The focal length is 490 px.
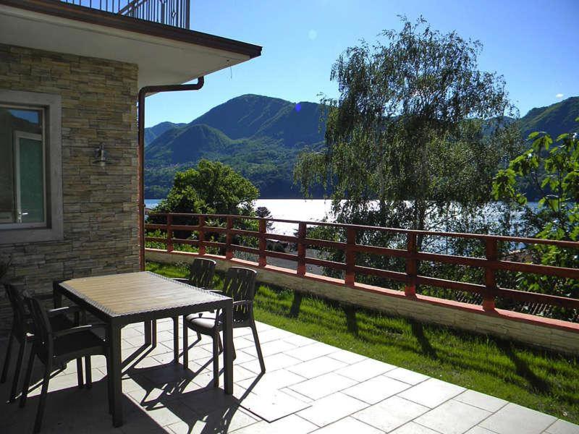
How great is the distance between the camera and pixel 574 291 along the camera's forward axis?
5.26 metres

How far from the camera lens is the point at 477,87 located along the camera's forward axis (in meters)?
14.9

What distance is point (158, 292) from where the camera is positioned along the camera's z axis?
12.6ft

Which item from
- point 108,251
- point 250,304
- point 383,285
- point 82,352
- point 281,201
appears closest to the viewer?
point 82,352

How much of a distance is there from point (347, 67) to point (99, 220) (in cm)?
1150

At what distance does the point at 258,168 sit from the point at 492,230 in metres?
55.8

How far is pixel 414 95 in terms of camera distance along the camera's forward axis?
15055 millimetres

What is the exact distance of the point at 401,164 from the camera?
14219mm

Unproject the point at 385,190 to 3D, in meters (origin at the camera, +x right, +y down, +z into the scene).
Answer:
(2.82, -0.78, 14.45)

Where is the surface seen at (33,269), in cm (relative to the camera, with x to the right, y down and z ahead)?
(-269, 55, 517)

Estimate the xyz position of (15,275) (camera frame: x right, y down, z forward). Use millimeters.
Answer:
(-2810, 605, 5043)

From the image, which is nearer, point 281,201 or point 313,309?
point 313,309

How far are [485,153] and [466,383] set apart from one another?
11988 millimetres

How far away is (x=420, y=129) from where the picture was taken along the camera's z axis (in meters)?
14.6

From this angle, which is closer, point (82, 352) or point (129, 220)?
point (82, 352)

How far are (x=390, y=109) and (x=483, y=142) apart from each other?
2.97 meters

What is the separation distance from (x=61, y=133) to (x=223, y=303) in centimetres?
299

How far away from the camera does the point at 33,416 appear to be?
3.22 m

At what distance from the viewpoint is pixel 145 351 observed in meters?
4.56

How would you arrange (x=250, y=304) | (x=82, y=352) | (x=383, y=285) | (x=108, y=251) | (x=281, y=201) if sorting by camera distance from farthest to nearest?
1. (x=281, y=201)
2. (x=383, y=285)
3. (x=108, y=251)
4. (x=250, y=304)
5. (x=82, y=352)

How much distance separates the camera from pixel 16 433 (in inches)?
117

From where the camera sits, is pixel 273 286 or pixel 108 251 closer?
pixel 108 251

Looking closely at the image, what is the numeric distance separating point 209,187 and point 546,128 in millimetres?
20027
